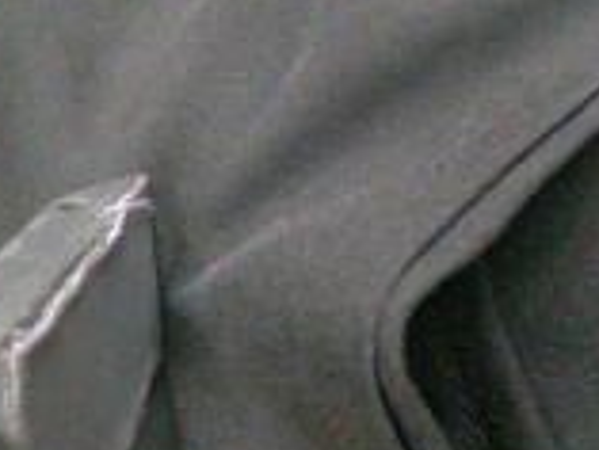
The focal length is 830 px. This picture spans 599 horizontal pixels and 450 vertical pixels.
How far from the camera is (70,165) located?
134 millimetres

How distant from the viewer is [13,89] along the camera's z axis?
5.85 inches

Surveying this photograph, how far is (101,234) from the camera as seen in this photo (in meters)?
0.088

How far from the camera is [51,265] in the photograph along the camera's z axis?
8.1 centimetres

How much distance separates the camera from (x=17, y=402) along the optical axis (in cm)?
6.9

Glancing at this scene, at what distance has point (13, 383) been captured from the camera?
68 mm

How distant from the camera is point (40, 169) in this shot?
13.8cm

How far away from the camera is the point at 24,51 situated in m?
0.152

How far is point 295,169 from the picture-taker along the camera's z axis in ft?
0.335
